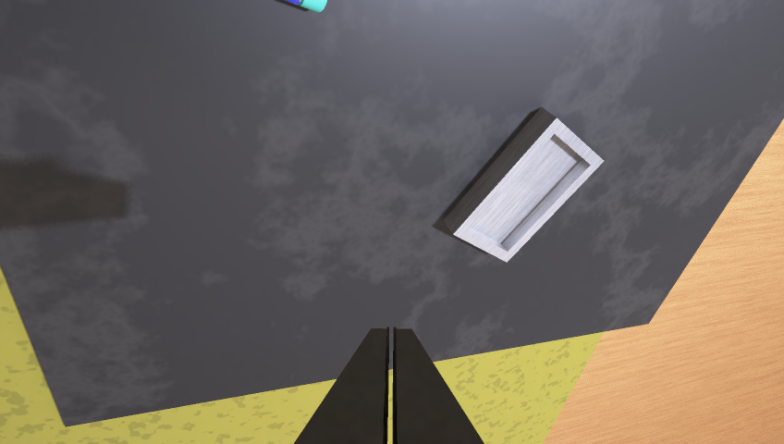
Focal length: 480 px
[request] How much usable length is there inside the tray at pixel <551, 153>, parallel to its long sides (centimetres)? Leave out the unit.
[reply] 7.4
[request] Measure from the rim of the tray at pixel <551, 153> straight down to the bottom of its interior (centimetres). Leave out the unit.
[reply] 0.8
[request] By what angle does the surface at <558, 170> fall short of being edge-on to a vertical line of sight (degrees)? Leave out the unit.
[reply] 90
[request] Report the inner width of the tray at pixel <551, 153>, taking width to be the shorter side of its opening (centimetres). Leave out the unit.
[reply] 4.1
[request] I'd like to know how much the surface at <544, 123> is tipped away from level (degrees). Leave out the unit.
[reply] 89
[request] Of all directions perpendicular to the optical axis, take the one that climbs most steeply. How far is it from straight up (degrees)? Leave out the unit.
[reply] 49
